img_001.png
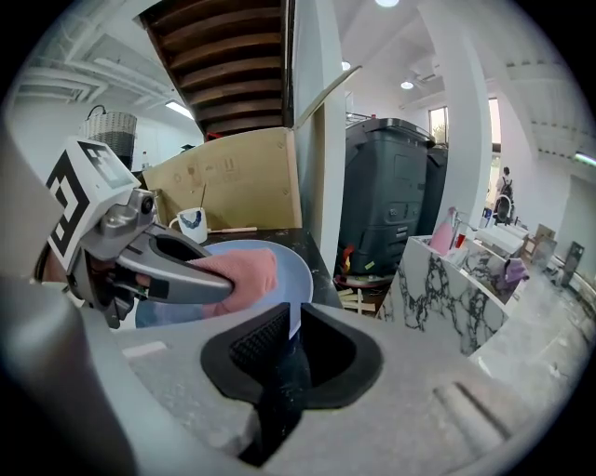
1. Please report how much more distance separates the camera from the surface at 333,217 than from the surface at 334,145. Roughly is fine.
130 mm.
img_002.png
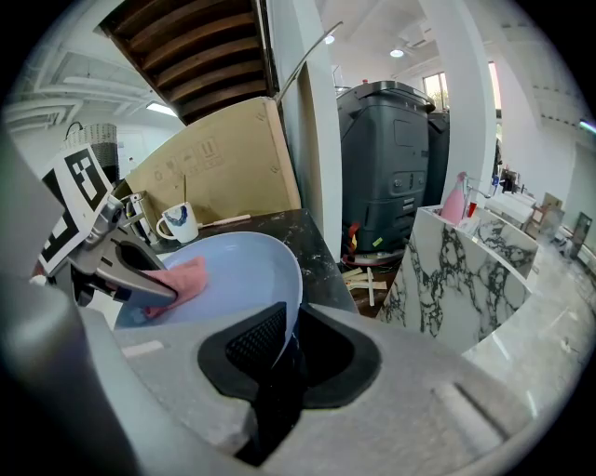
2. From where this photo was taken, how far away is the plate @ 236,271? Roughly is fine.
191 mm.
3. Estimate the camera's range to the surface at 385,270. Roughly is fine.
794 mm.
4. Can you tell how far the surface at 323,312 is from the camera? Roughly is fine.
86 mm.
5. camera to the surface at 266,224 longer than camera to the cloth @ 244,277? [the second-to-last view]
Yes.
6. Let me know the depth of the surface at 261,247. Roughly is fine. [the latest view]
197 mm.
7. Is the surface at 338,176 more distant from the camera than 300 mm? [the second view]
Yes.
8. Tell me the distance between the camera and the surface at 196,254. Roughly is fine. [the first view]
137 mm.
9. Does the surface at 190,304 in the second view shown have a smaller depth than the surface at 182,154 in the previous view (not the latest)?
Yes.
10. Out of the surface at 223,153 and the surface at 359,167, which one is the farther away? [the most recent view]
The surface at 359,167.
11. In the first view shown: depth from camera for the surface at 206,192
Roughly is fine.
364 mm.
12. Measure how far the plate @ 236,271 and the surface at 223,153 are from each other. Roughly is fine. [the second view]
271 mm.
